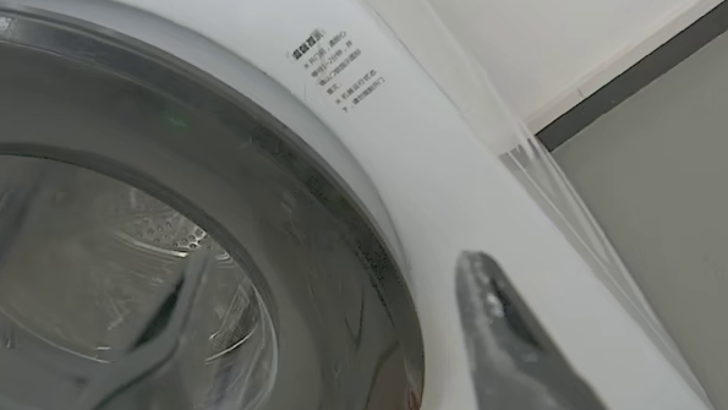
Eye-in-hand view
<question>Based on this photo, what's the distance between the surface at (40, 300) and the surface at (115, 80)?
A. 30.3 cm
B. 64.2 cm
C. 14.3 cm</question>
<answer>A</answer>
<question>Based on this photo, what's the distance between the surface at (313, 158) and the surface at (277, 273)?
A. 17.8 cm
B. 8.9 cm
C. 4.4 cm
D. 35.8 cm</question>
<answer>B</answer>
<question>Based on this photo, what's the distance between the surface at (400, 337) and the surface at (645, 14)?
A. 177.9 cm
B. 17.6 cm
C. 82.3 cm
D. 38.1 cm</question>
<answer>C</answer>
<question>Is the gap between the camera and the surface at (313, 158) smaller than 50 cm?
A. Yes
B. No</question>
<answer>A</answer>
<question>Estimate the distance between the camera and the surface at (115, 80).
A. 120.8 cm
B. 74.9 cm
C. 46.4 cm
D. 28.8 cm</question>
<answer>D</answer>
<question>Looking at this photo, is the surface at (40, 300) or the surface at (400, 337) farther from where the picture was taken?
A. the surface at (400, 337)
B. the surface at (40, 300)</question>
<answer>B</answer>
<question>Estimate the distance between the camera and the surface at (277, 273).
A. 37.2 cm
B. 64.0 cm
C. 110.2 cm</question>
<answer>A</answer>
